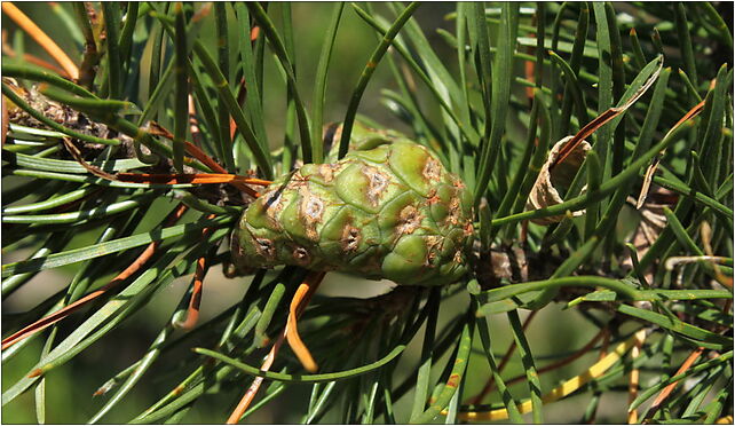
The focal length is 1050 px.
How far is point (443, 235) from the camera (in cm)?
18.5
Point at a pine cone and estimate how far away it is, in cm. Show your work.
Pixel: (363, 218)
Endpoints: (239, 225), (471, 211)
Size in the image = √((471 − 239)² + (225 − 211)²) = 232 px
Actual size ≈ 4.0 cm
Depth = focal length × actual size ÷ size in the image = 1050 × 4.0 ÷ 232 = 18.1 cm
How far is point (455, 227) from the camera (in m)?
0.187
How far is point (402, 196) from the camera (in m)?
0.180
